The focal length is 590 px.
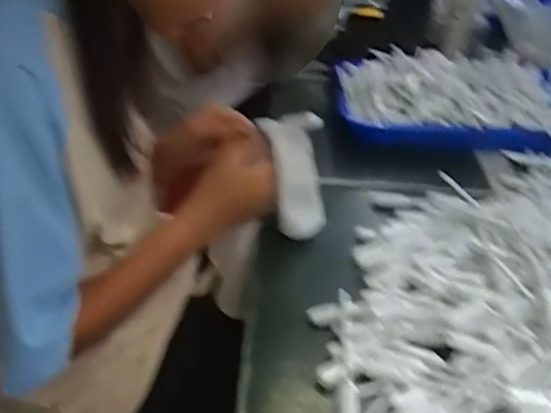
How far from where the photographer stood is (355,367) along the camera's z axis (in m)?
0.510

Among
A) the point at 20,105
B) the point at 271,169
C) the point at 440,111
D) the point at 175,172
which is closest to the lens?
the point at 20,105

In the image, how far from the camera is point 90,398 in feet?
2.311

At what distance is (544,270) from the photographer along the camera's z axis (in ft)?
1.733

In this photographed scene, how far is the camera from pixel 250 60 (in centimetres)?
137.5

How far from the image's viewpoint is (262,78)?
4.702ft

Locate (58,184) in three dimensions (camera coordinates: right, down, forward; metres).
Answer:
(-0.202, -0.020, 0.547)

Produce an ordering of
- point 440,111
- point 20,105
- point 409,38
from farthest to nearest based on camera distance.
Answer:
1. point 409,38
2. point 440,111
3. point 20,105

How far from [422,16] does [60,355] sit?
0.876 metres

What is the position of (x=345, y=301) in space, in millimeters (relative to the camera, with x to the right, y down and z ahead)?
(66, 90, 554)

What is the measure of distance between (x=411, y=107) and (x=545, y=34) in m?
0.449

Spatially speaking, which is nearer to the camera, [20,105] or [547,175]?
[20,105]

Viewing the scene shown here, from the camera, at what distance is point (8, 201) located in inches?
20.88

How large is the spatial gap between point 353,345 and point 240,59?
972 mm

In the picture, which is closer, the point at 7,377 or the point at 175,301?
the point at 7,377

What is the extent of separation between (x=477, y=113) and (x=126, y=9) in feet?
1.641

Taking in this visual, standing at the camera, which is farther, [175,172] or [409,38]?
[409,38]

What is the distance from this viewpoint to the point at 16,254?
0.560 m

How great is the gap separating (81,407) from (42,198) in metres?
0.296

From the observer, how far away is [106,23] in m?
0.644

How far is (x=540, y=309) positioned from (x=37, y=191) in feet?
1.493

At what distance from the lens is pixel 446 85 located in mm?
889

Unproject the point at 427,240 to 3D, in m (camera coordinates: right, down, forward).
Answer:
(0.166, 0.037, 0.647)
